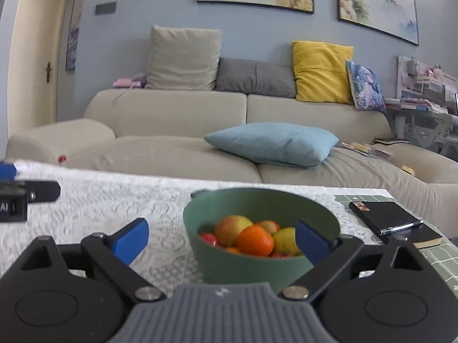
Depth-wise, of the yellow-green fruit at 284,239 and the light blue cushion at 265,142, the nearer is the yellow-green fruit.
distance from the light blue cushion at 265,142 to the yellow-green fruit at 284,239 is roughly 0.602 m
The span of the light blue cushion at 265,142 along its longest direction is 0.481 m.
